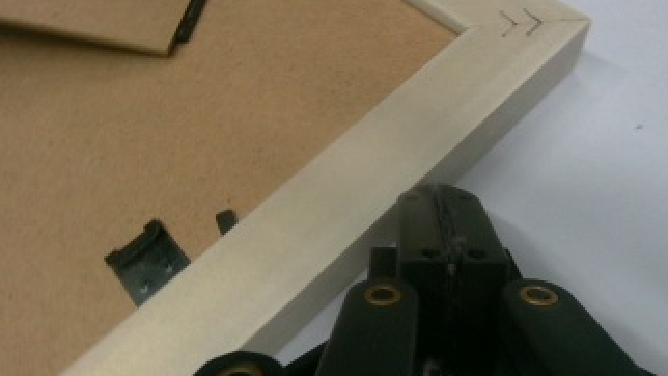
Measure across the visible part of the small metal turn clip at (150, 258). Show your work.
Actual size: about 1.6 cm
Opposite edges: (120, 282), (173, 241)
Apparent size = sqrt((173 - 120)^2 + (282 - 241)^2) = 67 px
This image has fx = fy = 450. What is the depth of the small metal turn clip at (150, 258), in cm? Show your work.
Distance from the camera = focal length * actual size / apparent size = 450 * 1.6 / 67 = 10.7 cm
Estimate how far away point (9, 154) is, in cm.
15.6
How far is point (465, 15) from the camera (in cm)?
13.6
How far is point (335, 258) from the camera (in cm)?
9.3
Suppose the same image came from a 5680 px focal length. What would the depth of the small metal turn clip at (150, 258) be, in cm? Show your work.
Distance from the camera = focal length * actual size / apparent size = 5680 * 1.6 / 67 = 135.6 cm
